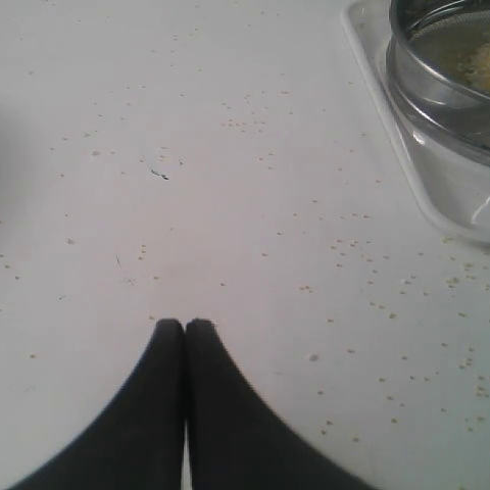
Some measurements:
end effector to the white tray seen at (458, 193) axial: 18.4 cm
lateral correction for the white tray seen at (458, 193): right
